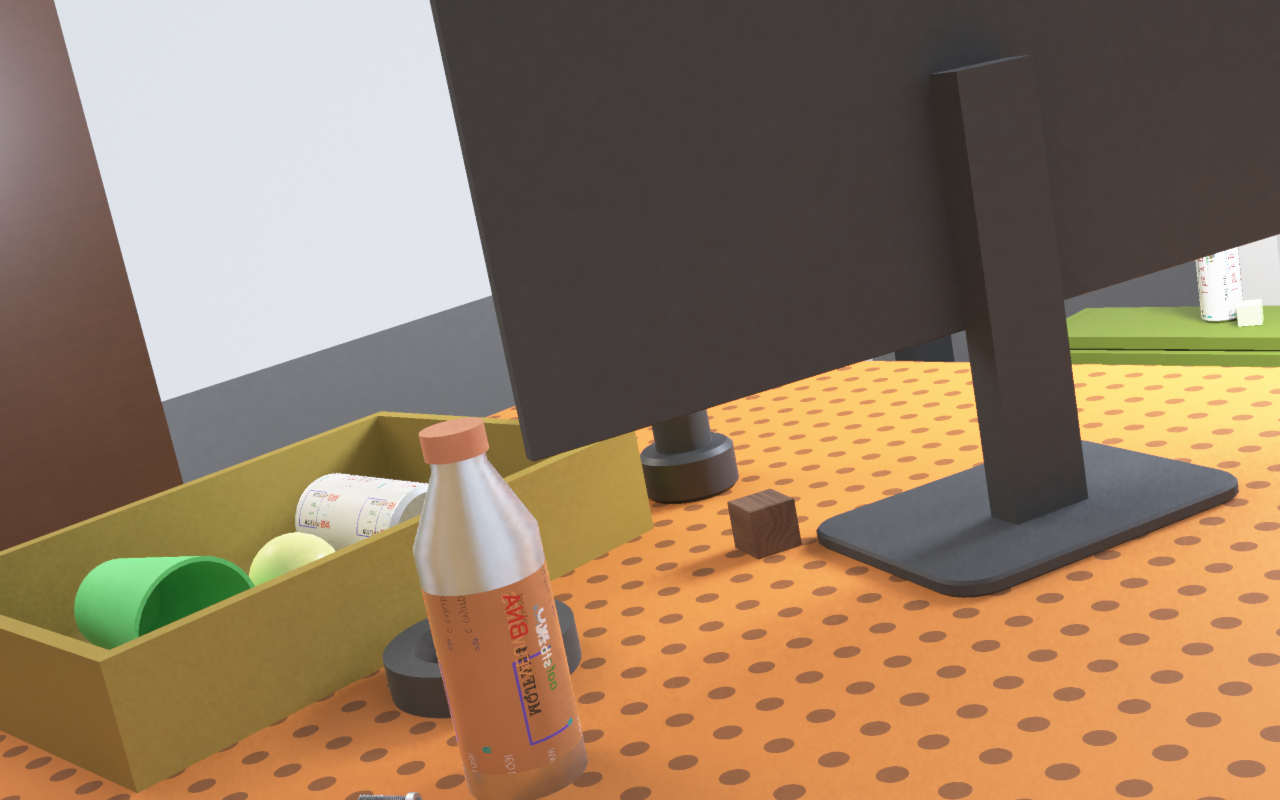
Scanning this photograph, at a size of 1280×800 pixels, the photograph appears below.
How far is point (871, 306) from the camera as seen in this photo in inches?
34.04

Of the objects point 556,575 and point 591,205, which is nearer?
point 591,205

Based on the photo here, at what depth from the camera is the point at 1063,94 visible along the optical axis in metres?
0.905

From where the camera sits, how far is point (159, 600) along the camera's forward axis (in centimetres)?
98.0

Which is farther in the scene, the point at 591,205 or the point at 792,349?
the point at 792,349

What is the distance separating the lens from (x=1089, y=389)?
1.190 meters

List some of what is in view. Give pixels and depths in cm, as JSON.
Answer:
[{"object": "cube", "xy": [764, 523], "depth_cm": 95.1}, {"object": "monitor", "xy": [862, 224], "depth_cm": 85.5}]

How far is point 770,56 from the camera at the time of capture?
0.816 metres

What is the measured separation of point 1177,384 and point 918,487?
28.6 cm

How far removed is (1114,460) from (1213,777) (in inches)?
15.64

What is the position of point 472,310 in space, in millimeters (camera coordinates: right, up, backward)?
(-711, 380, -6365)

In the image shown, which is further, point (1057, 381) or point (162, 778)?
point (1057, 381)

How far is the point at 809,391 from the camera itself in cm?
135.3

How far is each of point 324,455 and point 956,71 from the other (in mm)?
605

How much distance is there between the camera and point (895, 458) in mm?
1108

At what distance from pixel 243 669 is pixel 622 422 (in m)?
0.251

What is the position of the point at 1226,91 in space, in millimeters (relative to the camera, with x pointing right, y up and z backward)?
(376, 198, -961)

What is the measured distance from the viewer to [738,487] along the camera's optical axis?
3.645ft
